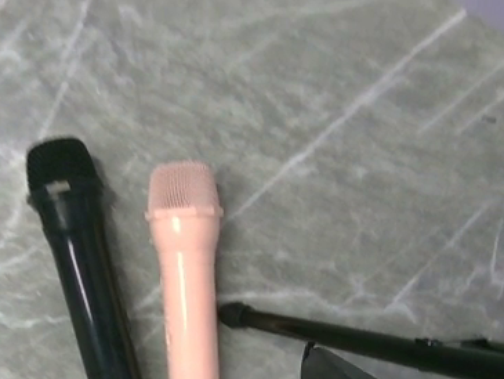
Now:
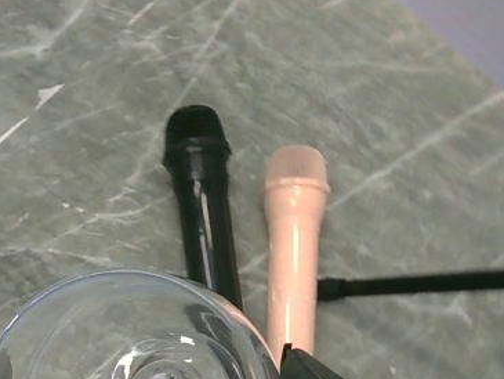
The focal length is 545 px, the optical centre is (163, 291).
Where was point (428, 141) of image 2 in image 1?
[360, 102]
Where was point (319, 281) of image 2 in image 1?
[222, 311]
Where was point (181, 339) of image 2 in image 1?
moved
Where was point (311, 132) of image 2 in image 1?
[210, 121]
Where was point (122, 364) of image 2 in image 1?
moved
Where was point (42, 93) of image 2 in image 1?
out of view
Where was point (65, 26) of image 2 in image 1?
out of view
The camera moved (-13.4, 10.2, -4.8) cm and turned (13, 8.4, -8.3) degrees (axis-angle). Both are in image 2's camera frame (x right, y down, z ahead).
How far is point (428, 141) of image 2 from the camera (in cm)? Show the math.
Same point in image 1: (360, 102)
Lens distortion: small
Corrected for the turn = (360, 102) rotated by (-13, -8.4, 8.3) degrees = (281, 259)
Parallax in x = 281 - 428 = -147 px
Pixels from centre = 281 - 163 = 118 px
Depth = (focal length * move right - pixels from centre * move ahead) / parallax = (545 * (-13.4) - 118 * (-4.8)) / (-147) = (-7303 - (-566.4)) / (-147) = -6736.6 / (-147) = 45.8 cm
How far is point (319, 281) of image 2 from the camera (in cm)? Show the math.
Same point in image 1: (222, 311)
Lens distortion: small
Corrected for the turn = (222, 311) rotated by (-13, -8.4, 8.3) degrees = (130, 440)
Parallax in x = 130 - 319 = -189 px
Pixels from centre = 130 - 163 = -33 px
Depth = (focal length * move right - pixels from centre * move ahead) / parallax = (545 * (-13.4) - (-33) * (-4.8)) / (-189) = (-7303 - 158.4) / (-189) = -7461.4 / (-189) = 39.5 cm
